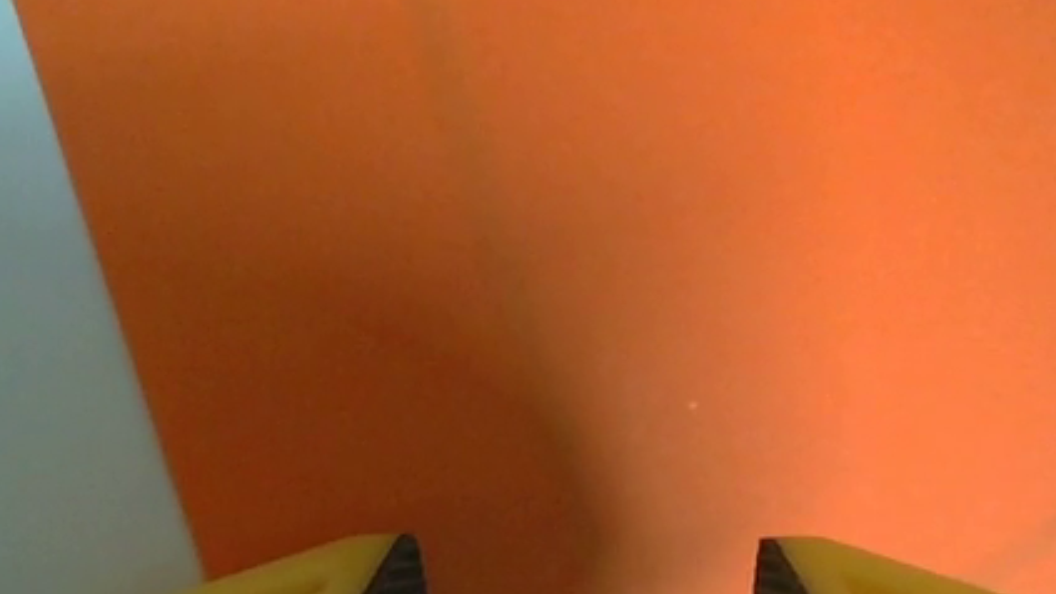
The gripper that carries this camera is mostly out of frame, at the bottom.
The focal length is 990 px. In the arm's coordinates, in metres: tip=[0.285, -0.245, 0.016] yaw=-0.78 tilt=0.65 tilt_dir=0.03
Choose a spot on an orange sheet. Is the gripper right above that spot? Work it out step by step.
Orange sheet: pixel (672, 91)
Spot straight below the gripper: (549, 554)
Offset right in the image ~ 0.014 m
Offset up in the image ~ 0.047 m
Image right, in the arm's axes = (cos(yaw), sin(yaw)) = (cos(-0.78), sin(-0.78)) = (0.711, -0.703)
Image up, in the arm's axes = (-sin(yaw), cos(yaw)) = (0.703, 0.711)
Move = offset right * image right + offset up * image up = 0.014 * (0.711, -0.703) + 0.047 * (0.703, 0.711) = (0.043, 0.024) m
New position = tip + move = (0.285, -0.245) + (0.043, 0.024) = (0.328, -0.221) m
Distance to move = sqrt(0.043**2 + 0.024**2) = 0.049 m
Lined up (within 0.02 m)? 0.049 >= 0.02, so no
